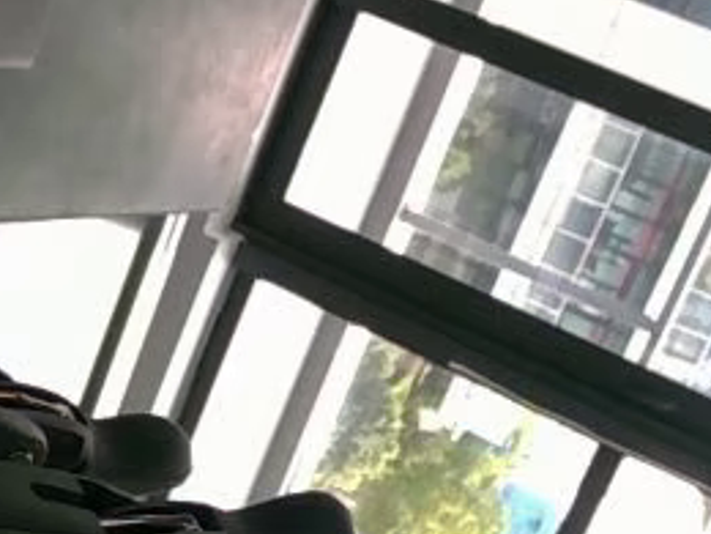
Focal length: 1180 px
Can you estimate how far pixel (479, 225) is from pixel (198, 310)? [centimeters] Digits only.
Answer:
57
Could you tell me how far apart pixel (630, 521) and pixel (589, 513) really are? [centimeters] Digits only.
Answer:
7
Estimate how far from the lens pixel (378, 130) is. [centimeters] Digits only.
Answer:
230
What's the distance to pixel (198, 310) from the camera position? [centimeters] Digits only.
Answer:
231
What distance separates pixel (630, 521) from the camera? [centimeters] Digits only.
Answer:
213
depth from camera for pixel (499, 31)
[centimeters] Digits only.
Answer:
221
Depth estimate for pixel (479, 225), please. [centimeters] Digits only.
Answer:
224
Tell me the distance from the camera to pixel (619, 321). [centimeters] Digits only.
Answer:
217
